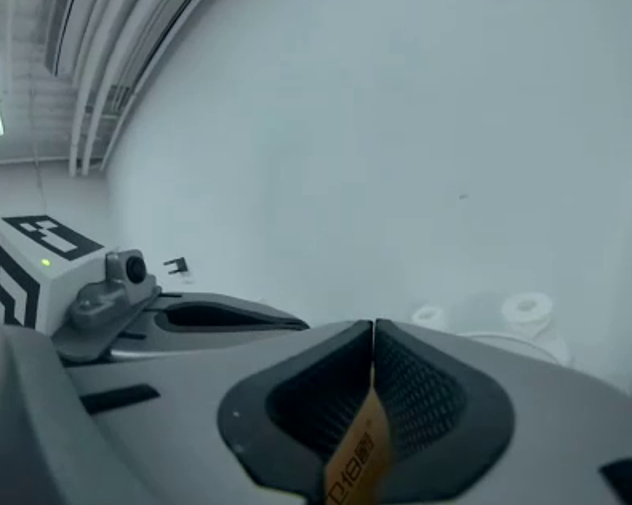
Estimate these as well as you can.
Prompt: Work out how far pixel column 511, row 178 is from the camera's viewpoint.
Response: 46.5 centimeters

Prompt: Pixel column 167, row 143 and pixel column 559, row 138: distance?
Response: 204.1 centimeters

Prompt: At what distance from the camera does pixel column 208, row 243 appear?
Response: 137.9 centimeters

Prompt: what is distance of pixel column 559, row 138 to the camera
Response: 35.7 centimeters

